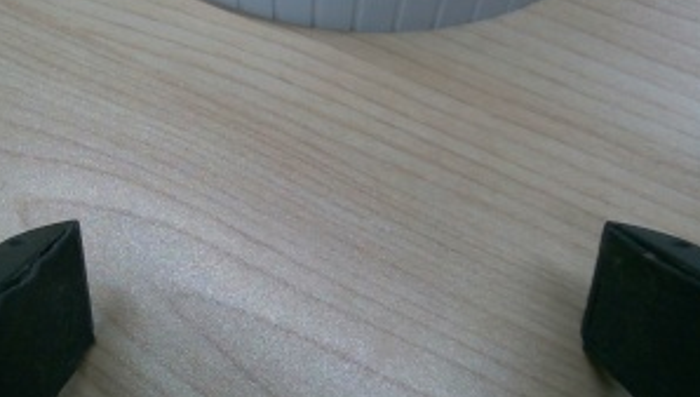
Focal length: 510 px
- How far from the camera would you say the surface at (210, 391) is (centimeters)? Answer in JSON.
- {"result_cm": 8.8}
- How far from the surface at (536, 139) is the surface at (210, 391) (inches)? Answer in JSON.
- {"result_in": 3.5}
